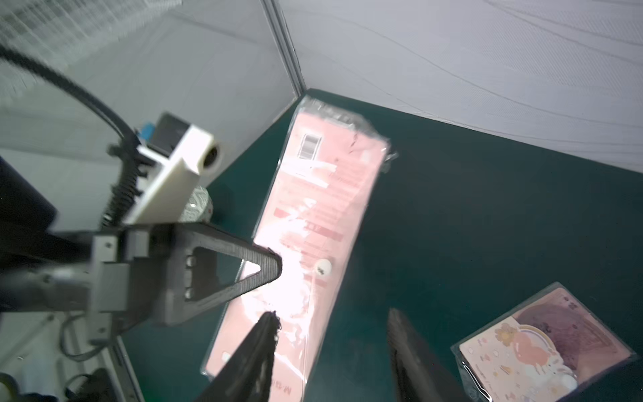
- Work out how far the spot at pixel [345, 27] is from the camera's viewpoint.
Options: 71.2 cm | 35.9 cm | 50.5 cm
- 50.5 cm
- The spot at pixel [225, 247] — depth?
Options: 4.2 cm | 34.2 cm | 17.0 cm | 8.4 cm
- 17.0 cm
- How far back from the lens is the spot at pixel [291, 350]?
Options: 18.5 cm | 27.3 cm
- 18.5 cm
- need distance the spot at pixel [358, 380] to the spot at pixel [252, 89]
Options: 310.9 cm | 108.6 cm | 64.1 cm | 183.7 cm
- 64.1 cm
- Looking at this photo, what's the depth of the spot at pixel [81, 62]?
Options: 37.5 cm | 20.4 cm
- 37.5 cm
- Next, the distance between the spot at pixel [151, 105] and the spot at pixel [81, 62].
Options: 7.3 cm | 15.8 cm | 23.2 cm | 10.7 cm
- 10.7 cm
